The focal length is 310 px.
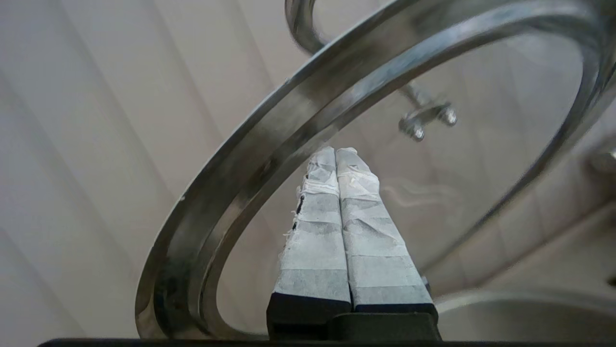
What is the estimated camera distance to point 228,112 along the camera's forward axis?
0.966ft

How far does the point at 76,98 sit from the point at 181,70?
0.294ft

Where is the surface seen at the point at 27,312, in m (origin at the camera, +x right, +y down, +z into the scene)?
(-0.265, 0.126, 0.291)

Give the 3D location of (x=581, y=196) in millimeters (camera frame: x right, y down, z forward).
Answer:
(396, 27, 449)

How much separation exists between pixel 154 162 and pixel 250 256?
13.8 centimetres

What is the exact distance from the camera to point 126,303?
0.313 m

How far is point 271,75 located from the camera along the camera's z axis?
0.974 feet

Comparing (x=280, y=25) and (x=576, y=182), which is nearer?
(x=280, y=25)

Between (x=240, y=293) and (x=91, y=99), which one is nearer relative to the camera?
(x=91, y=99)

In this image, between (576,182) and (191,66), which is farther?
(576,182)

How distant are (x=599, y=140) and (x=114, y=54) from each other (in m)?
0.585

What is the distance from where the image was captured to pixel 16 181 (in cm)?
26.5

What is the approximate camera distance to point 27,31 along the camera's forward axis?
0.800 ft

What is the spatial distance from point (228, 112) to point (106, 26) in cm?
11.8

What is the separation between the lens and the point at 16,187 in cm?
26.6

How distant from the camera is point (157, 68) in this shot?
0.891 ft

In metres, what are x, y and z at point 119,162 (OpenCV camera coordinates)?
(-0.171, -0.014, 0.280)

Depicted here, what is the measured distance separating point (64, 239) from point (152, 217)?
0.078m

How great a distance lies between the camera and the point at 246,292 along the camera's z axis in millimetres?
349

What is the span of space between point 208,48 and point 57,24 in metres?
0.115

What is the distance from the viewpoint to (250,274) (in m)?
0.346
